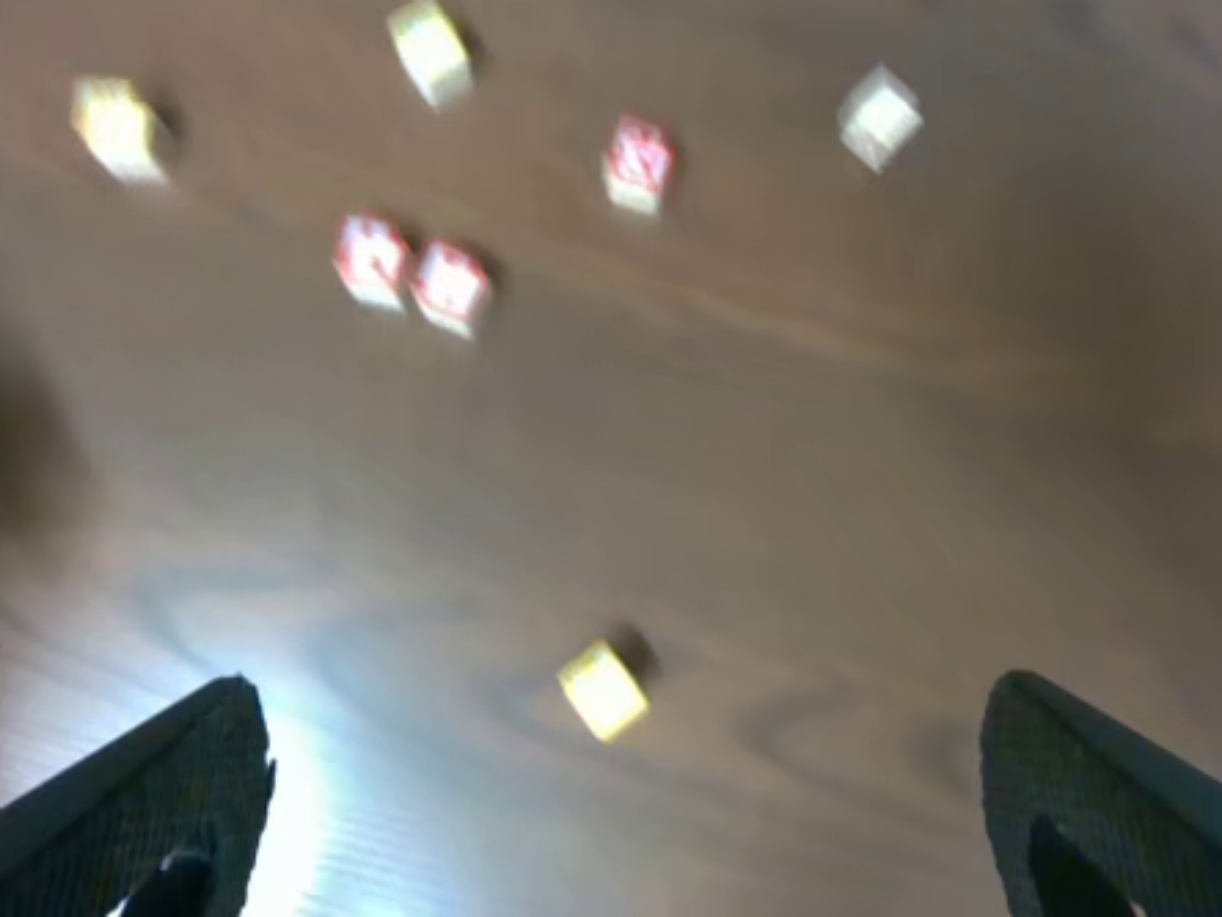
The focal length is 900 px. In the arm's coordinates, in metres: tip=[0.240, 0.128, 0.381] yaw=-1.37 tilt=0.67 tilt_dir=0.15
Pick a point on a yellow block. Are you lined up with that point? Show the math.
Yellow block: at (604, 692)
Where the gripper would land if lowered vertically: (583, 655)
Offset right in the picture ≈ 0.011 m
Offset up in the picture ≈ -0.017 m
Picture right, in the arm's axes = (cos(yaw), sin(yaw)) = (cos(-1.37), sin(-1.37)) = (0.199, -0.980)
Picture up, in the arm's axes = (-sin(yaw), cos(yaw)) = (0.980, 0.199)
Move = offset right * picture right + offset up * picture up = 0.011 * (0.199, -0.980) + (-0.017) * (0.980, 0.199) = (-0.014, -0.014) m
Target = tip + move = (0.240, 0.128) + (-0.014, -0.014) = (0.226, 0.114) m
Distance to move = sqrt((-0.014)^2 + (-0.014)^2) = 0.01980 m
Lined up (within 0.02 m)? 0.01980 < 0.02, so yes
